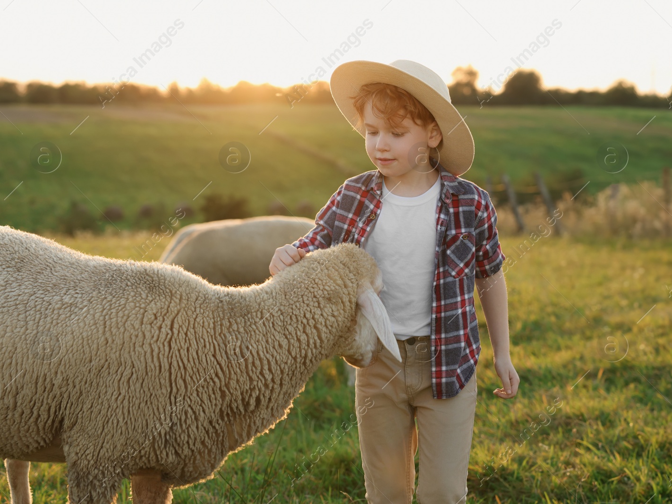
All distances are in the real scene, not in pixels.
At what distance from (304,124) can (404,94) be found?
46.4 m

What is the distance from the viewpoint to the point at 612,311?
262 inches

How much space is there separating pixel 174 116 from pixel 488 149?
92.0 ft

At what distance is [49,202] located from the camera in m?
30.2

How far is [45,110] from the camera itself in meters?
45.1

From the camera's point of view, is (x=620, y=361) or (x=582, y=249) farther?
(x=582, y=249)

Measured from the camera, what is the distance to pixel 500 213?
15.7 m

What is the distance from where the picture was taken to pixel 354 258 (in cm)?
228

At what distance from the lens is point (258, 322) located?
2.26 meters

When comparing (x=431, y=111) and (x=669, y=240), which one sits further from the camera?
(x=669, y=240)

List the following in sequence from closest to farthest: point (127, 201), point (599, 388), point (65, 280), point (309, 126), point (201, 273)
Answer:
point (65, 280), point (599, 388), point (201, 273), point (127, 201), point (309, 126)

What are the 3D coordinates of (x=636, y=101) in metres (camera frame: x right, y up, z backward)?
(30.33, 15.15, -56.32)

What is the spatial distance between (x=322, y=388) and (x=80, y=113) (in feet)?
162

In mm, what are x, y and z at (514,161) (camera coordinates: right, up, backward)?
(11441, 5815, -35708)

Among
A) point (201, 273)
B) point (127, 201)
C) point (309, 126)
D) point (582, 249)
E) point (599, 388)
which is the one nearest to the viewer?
point (599, 388)

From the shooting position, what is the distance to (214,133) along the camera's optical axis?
138 feet

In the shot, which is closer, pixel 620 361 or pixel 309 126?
pixel 620 361

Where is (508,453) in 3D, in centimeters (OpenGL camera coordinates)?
(106, -124, -343)

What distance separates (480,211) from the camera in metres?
2.36

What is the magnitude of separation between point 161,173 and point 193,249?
114 ft

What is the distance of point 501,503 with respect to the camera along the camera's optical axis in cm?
309

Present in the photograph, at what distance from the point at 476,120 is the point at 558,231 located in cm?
3509

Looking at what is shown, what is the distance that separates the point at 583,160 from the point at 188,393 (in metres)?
38.1
